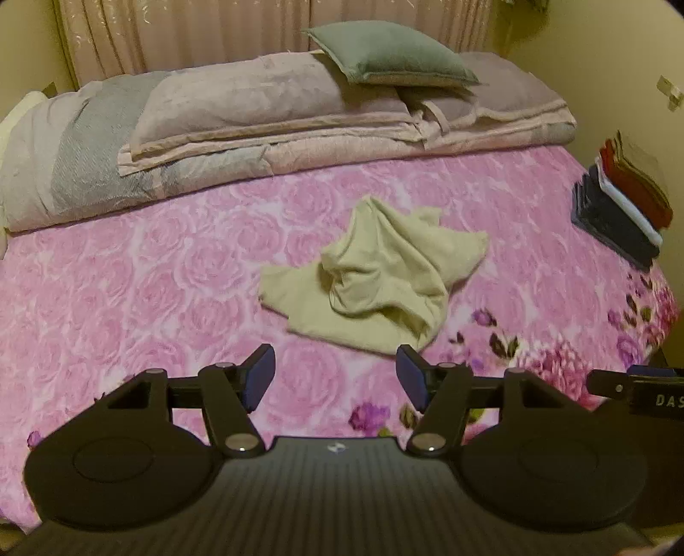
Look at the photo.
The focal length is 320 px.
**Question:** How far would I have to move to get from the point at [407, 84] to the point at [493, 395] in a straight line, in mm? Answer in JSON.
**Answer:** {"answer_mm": 841}

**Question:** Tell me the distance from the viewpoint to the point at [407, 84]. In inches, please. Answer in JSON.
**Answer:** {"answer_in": 28}

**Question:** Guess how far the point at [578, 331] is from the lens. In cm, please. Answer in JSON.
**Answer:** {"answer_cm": 52}

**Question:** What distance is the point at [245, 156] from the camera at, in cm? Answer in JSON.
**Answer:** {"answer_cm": 68}

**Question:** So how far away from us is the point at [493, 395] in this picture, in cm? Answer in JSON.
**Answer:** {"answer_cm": 9}

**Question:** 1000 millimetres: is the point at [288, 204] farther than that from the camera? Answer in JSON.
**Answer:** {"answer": false}

